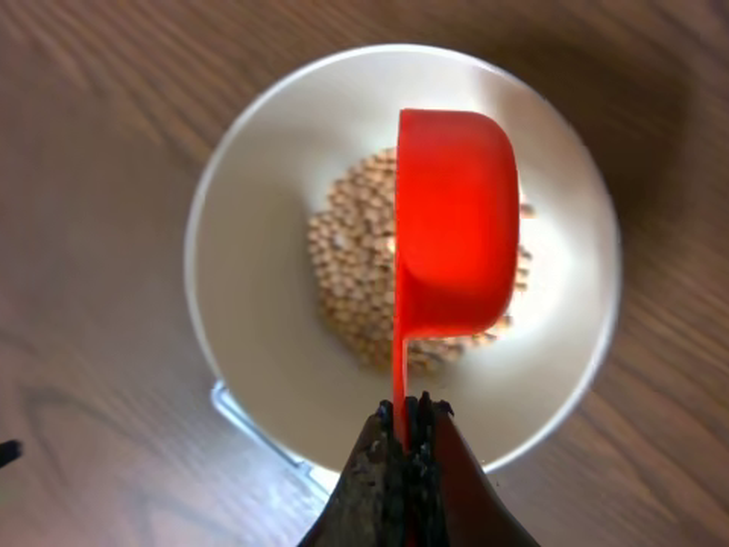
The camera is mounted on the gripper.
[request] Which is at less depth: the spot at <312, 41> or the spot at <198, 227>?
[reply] The spot at <198, 227> is nearer the lens.
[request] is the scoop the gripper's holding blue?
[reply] No, it's red.
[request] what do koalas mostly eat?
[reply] Koalas mostly eat eucalyptus leaves.
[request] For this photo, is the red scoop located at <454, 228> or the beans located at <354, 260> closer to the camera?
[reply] The red scoop is the nearer one.
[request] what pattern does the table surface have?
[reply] Wood grain
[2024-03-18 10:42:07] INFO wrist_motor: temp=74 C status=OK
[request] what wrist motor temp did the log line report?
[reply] The wrist motor temp was 74 C.
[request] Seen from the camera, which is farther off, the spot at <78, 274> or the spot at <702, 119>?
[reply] The spot at <78, 274>, by depth.
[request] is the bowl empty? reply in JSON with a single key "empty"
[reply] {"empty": false}
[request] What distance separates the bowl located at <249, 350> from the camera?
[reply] 22cm.
